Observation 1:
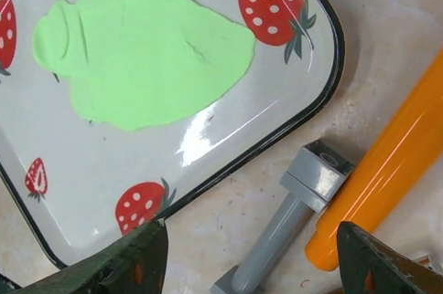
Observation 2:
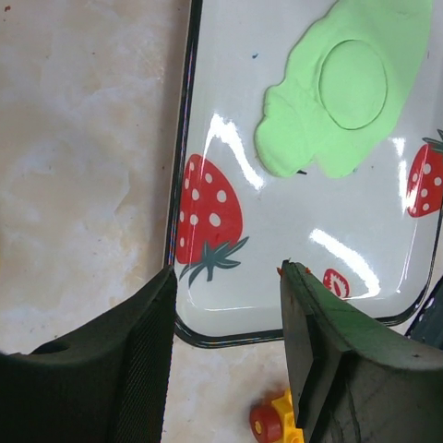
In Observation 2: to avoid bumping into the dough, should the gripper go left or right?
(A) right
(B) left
B
